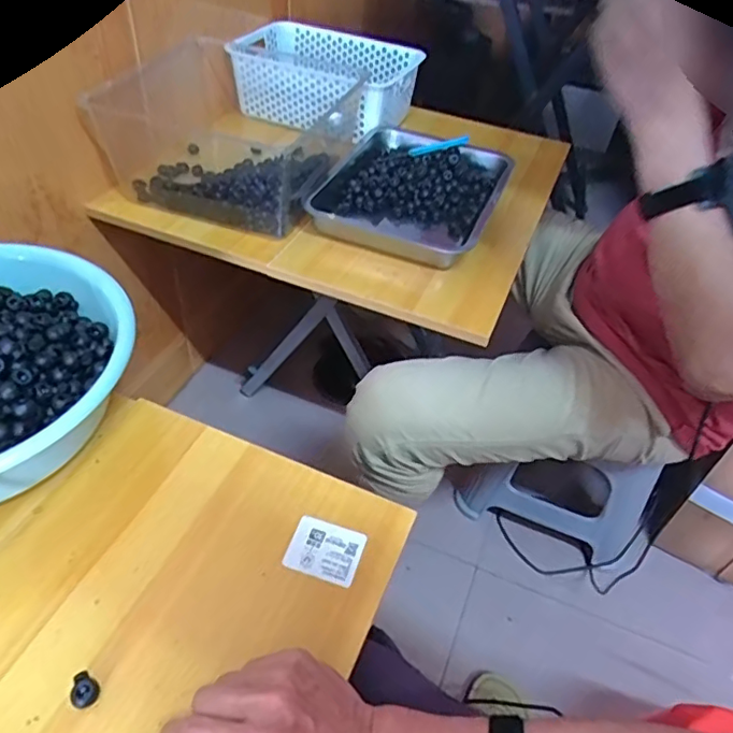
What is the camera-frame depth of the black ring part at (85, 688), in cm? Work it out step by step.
Edges: (84, 670), (84, 709)
Actual span across the view ~ 2.6 cm
Apparent span = 709 - 670 = 39 px
Focal length ~ 600 px
Distance = focal length * actual span / apparent span = 600 * 2.6 / 39 = 40.0 cm
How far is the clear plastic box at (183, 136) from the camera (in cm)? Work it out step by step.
Edges: (80, 99), (341, 158)
Actual span across the view ~ 40.3 cm
Apparent span = sqrt((341 - 80)**2 + (158 - 99)**2) = 268 px
Distance = focal length * actual span / apparent span = 600 * 40.3 / 268 = 90.2 cm
